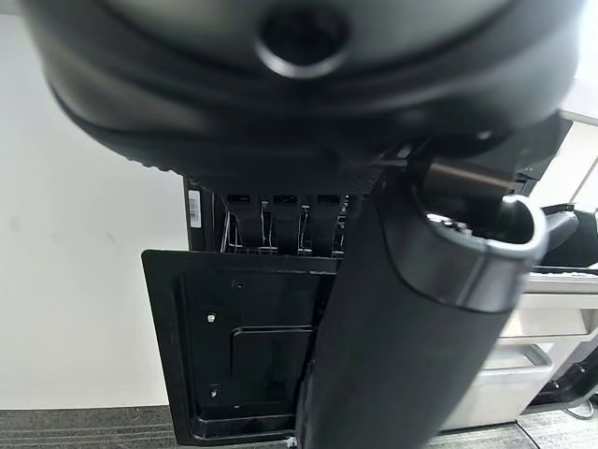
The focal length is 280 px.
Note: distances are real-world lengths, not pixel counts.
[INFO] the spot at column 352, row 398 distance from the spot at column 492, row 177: 6.3 cm
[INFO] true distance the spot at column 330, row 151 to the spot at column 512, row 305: 5.1 cm
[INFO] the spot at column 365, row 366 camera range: 7.1 cm
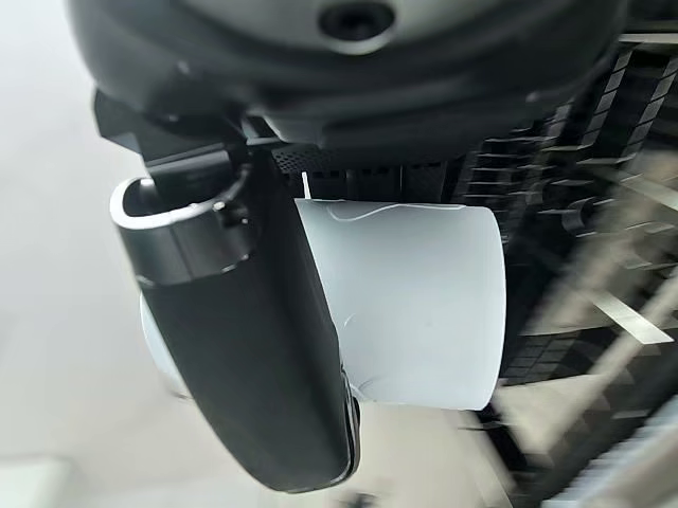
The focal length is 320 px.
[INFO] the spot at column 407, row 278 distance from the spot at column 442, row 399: 3.7 cm
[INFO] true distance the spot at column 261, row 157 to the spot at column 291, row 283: 2.4 cm
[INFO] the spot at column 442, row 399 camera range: 9.4 cm
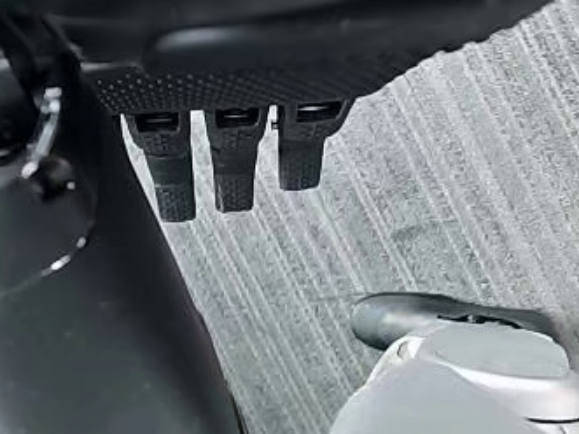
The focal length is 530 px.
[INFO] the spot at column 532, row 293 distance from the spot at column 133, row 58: 59.4 cm
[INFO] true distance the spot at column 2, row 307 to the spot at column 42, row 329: 0.6 cm
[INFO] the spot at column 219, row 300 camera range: 64.3 cm
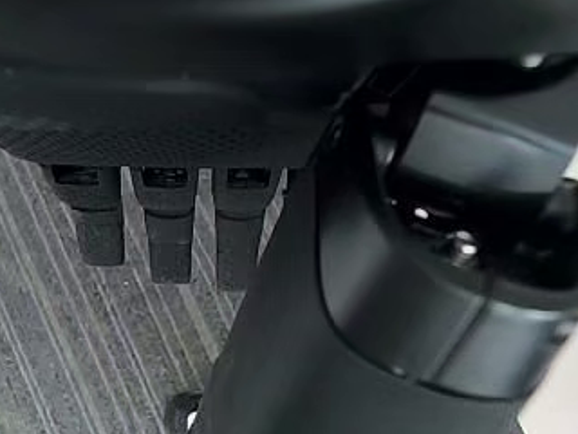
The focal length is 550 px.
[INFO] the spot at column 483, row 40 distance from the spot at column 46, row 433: 61.2 cm
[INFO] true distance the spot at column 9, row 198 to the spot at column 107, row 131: 59.8 cm
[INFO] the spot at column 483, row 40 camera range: 5.4 cm
